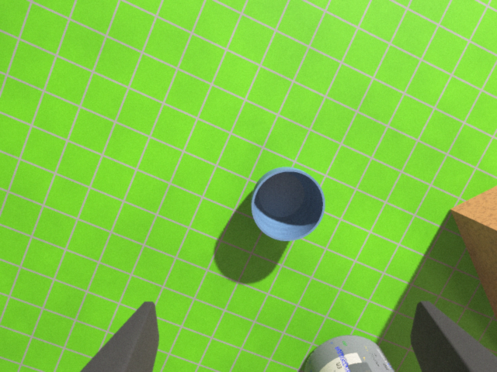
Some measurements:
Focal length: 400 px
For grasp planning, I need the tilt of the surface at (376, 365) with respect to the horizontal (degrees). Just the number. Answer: 90
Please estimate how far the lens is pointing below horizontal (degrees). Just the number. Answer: 78
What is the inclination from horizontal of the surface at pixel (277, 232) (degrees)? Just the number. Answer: 86
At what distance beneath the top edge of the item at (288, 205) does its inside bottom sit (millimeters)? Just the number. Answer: 31
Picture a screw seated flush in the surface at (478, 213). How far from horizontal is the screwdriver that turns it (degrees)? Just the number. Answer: 0
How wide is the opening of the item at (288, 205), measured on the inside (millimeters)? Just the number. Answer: 43
